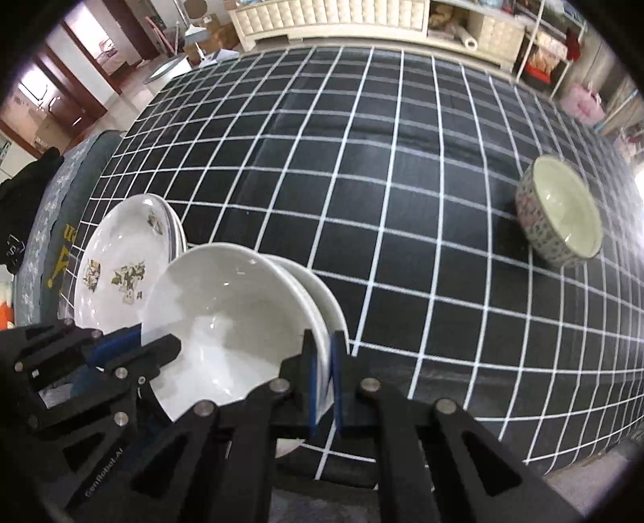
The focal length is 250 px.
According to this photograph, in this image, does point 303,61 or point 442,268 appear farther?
point 303,61

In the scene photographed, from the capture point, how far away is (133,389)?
0.083 m

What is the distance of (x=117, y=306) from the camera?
196 millimetres

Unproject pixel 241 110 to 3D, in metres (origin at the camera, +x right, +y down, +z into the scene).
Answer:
(-0.112, -0.224, 0.271)

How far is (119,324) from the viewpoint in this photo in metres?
0.190

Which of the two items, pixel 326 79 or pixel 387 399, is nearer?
pixel 387 399

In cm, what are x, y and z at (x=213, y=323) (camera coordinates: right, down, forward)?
(-7.3, 3.3, 15.0)

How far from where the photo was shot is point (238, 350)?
0.498 feet

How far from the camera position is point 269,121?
0.255 m

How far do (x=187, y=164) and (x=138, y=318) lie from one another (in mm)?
196

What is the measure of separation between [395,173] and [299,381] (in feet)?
0.666

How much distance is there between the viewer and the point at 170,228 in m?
0.175

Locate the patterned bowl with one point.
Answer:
[560,213]

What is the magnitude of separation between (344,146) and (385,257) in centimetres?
12.6

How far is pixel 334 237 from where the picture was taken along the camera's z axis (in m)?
0.206

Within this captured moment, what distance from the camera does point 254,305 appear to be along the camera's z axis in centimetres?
14.9

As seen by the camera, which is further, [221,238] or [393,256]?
[221,238]

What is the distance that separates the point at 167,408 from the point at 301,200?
0.198 m
